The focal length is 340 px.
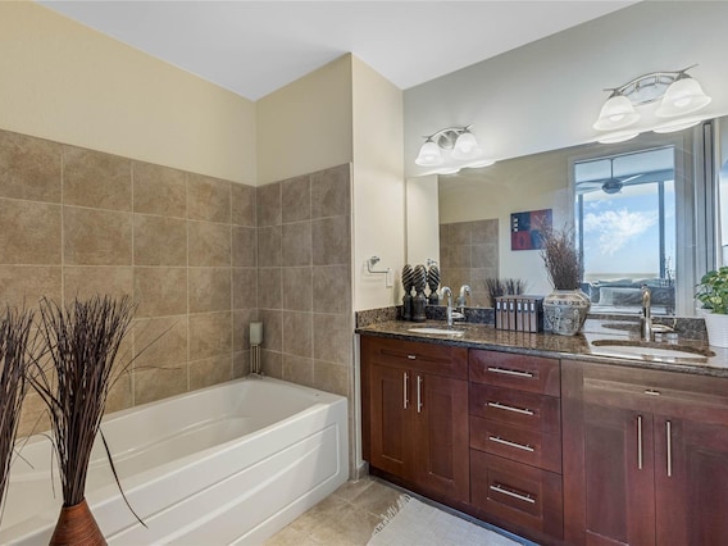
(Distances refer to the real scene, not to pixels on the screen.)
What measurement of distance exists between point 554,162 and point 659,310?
98 cm

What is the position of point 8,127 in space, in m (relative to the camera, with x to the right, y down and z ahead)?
(-1.68, -0.69, 1.65)

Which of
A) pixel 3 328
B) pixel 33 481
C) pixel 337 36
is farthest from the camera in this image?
pixel 337 36

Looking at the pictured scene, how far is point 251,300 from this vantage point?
266 cm

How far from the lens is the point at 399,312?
2.49 meters

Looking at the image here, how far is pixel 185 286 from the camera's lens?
7.48 ft

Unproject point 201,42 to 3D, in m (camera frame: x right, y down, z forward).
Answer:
(-0.97, -1.38, 2.06)

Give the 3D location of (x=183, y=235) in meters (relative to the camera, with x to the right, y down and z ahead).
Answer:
(-1.19, -0.25, 2.27)

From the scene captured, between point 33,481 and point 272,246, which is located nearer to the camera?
point 33,481

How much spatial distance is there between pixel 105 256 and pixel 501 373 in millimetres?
2204

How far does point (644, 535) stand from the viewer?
4.08 feet

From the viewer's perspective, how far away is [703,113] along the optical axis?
1592 millimetres

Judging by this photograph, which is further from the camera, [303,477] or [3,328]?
[303,477]

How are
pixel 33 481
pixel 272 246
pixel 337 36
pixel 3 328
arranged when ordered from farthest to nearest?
pixel 272 246 > pixel 337 36 > pixel 33 481 > pixel 3 328

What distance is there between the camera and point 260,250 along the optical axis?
2.68m

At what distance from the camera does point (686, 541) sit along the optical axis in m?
1.18

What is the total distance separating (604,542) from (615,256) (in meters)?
1.32

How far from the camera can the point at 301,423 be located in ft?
5.97

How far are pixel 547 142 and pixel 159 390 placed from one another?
9.30ft

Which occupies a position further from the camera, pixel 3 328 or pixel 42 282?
pixel 42 282

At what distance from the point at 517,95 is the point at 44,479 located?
3.25 meters

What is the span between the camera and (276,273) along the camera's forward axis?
2.55 metres

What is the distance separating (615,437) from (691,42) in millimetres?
1907
